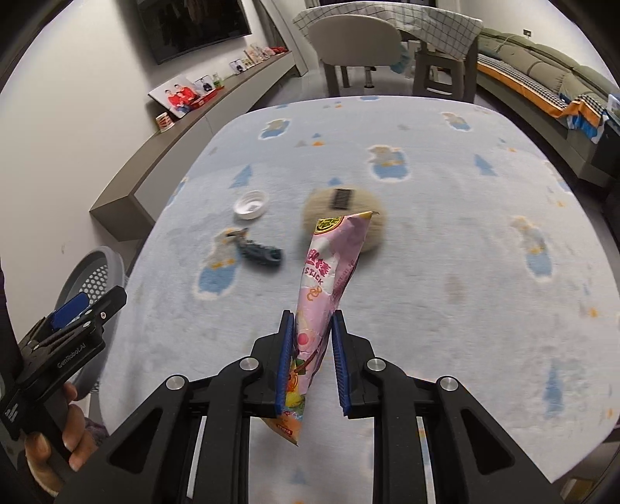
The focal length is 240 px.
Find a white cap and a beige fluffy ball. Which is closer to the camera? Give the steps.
White cap: pixel (250, 205), depth ≈ 27.6 cm
Beige fluffy ball: pixel (317, 207), depth ≈ 20.1 cm
Depths: 20.1 < 27.6
Closer to the camera: beige fluffy ball
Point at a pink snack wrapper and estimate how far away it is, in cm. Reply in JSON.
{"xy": [339, 239], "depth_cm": 12.1}
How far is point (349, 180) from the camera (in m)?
0.270
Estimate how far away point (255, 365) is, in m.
0.075
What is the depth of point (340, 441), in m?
0.133
